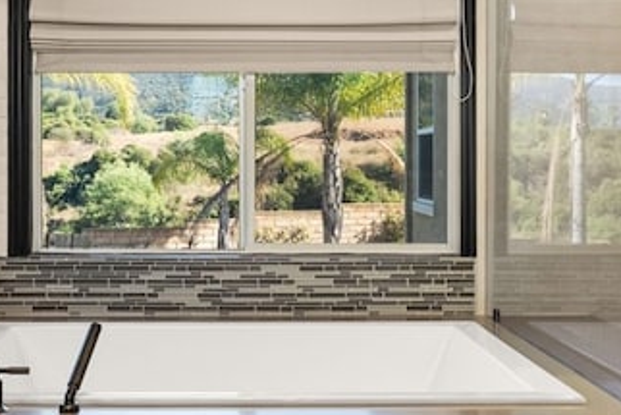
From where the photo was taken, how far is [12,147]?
341 centimetres

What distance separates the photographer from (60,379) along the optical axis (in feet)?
10.5

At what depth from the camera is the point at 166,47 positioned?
337 cm

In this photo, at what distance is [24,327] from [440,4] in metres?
1.87

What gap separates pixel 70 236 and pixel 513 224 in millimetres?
1621

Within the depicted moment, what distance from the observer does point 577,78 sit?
2680 mm

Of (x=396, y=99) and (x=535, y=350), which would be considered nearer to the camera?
(x=535, y=350)

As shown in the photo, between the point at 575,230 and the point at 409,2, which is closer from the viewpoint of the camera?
the point at 575,230

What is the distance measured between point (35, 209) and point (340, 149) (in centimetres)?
117

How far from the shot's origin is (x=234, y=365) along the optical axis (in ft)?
10.9

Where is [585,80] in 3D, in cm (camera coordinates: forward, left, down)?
(264, -76, -35)

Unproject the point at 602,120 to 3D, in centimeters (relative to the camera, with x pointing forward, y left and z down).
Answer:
(256, -78, -23)

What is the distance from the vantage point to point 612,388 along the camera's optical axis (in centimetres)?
252

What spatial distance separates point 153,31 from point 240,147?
539mm

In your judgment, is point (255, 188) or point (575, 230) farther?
point (255, 188)

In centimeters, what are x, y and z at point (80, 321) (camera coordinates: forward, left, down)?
(337, 83, 41)

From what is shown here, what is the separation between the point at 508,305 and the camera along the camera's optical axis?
3339 mm

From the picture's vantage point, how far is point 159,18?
131 inches

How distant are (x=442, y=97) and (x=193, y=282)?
3.79ft

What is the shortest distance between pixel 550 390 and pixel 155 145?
174 centimetres

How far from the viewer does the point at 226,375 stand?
10.9 feet
